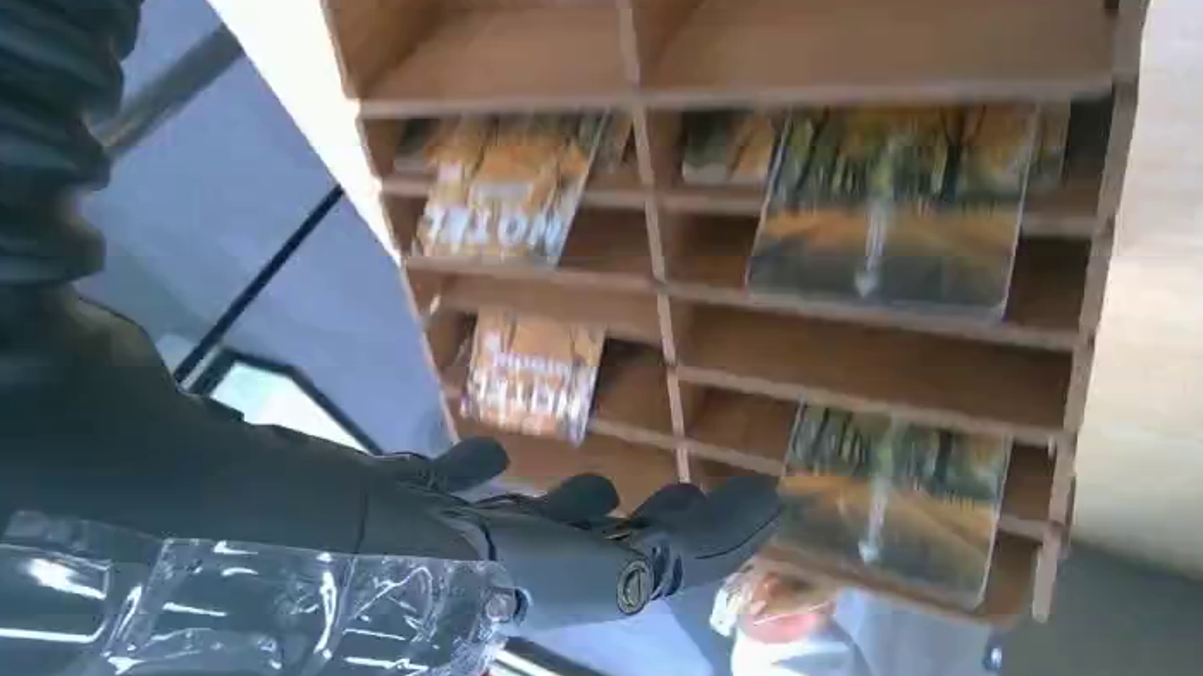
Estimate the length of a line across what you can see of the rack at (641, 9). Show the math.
Real size ≈ 19.6 cm
Edge pixels: (369, 156), (1107, 266)
Apparent size = √((1107 − 369)² + (266 − 156)²) = 746 px
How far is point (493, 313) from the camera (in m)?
0.257
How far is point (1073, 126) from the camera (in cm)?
14.9
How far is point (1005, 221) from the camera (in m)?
0.144
